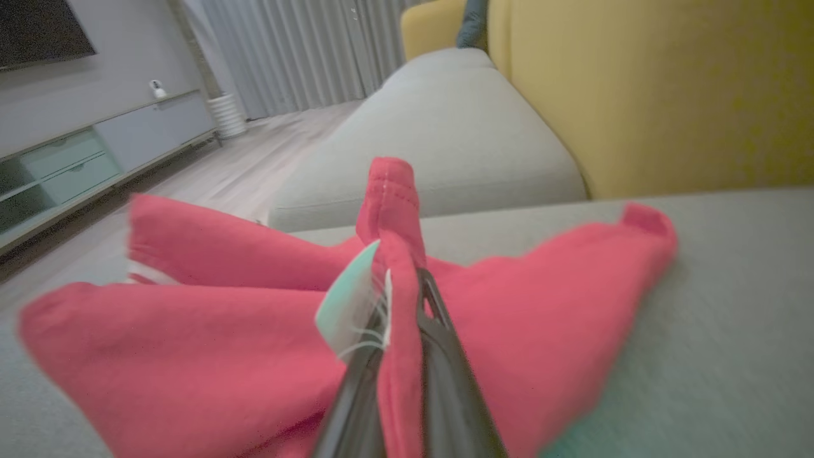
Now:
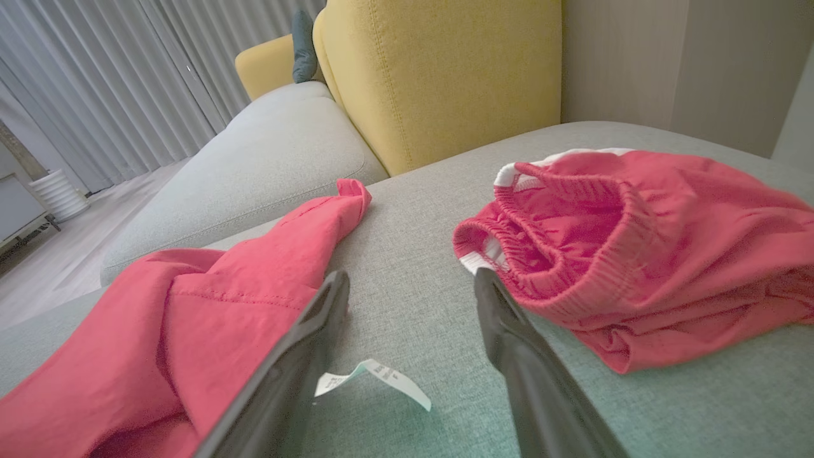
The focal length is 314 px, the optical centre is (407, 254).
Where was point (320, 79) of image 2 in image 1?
[482, 46]
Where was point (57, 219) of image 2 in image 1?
[221, 136]
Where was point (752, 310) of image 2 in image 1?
out of view
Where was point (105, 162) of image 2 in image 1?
[267, 94]
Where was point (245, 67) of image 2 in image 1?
[410, 23]
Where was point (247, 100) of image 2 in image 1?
[400, 55]
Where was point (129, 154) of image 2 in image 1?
[287, 91]
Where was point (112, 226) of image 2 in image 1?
[264, 154]
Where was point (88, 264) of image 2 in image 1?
[240, 183]
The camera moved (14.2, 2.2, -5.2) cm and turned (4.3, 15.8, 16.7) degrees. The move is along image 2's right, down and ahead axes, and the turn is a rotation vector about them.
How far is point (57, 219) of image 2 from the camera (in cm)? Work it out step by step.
In image 1: (221, 136)
Lens distortion: too large to triangulate
Estimated depth ≈ 246.1 cm
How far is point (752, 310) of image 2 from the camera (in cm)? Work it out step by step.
In image 1: out of view, so can't triangulate
Estimated depth ≈ 12.7 cm
